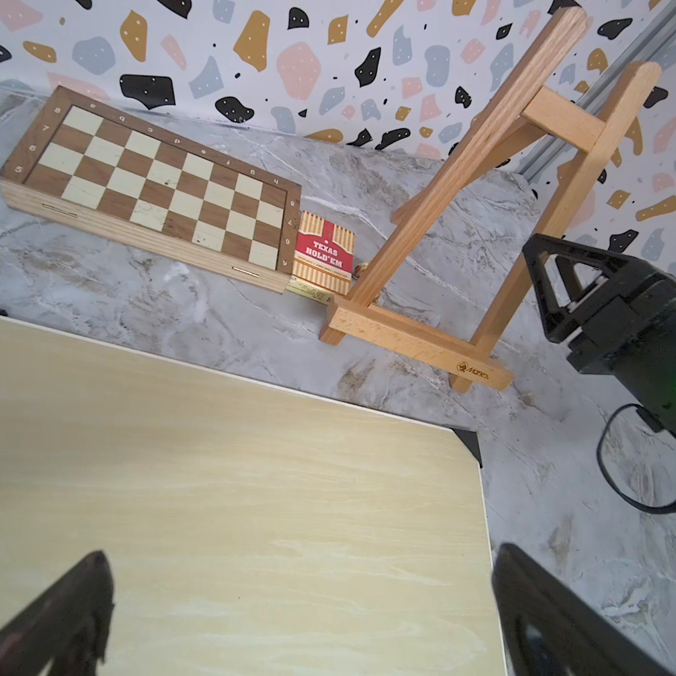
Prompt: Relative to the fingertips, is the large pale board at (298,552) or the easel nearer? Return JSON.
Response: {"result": "large pale board"}

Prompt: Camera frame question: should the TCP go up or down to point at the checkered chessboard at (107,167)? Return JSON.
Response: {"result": "up"}

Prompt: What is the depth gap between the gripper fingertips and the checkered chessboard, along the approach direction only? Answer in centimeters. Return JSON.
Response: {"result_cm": 29.2}

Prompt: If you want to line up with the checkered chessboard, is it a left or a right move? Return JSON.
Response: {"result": "left"}

